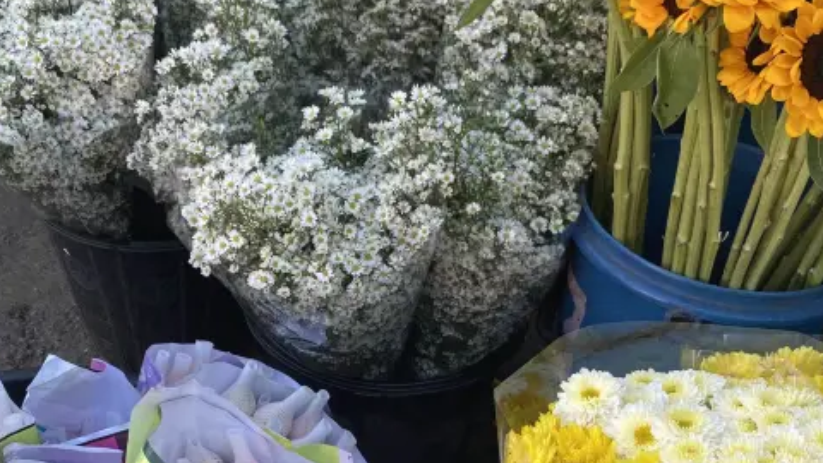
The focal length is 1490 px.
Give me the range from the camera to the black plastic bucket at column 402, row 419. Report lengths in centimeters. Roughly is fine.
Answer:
~181 centimeters
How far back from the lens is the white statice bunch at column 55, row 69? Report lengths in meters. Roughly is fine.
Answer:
~1.64 meters
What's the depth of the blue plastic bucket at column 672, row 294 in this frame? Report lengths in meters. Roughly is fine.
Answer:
~1.63 meters
